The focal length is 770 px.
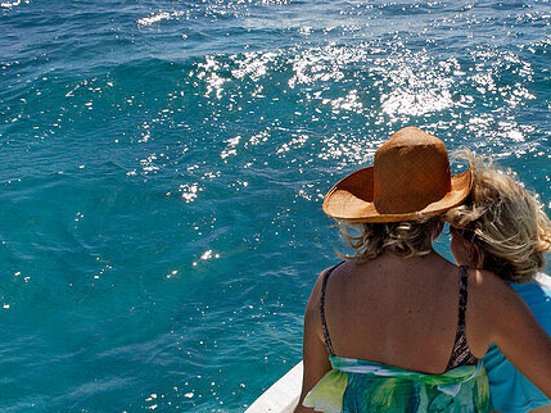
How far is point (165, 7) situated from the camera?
54.2 ft

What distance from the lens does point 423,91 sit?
11.1 metres

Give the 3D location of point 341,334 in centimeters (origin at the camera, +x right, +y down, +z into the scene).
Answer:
(23, 43, 269)

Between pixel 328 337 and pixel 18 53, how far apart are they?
12500 mm

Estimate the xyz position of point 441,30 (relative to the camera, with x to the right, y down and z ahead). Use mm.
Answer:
(3005, -3225, 13721)

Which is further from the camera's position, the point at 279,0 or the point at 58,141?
the point at 279,0

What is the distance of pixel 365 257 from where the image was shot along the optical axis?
2.63m

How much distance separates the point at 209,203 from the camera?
29.5ft

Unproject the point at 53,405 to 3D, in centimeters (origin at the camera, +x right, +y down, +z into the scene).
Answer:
(-165, 150, 669)

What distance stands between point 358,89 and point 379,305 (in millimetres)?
9138

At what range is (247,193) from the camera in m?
9.12

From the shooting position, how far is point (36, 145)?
10.7 meters

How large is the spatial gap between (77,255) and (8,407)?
78.8 inches

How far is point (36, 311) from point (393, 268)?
583 centimetres

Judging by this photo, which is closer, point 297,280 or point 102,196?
point 297,280

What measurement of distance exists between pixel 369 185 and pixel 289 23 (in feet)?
41.1

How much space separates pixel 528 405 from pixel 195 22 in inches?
522

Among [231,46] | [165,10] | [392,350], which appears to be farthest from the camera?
[165,10]

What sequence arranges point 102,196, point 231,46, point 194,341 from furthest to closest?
point 231,46
point 102,196
point 194,341

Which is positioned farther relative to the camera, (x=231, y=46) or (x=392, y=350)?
(x=231, y=46)

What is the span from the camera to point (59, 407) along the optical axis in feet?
21.9

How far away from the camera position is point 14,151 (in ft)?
34.7

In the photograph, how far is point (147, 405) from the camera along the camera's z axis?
21.6 feet
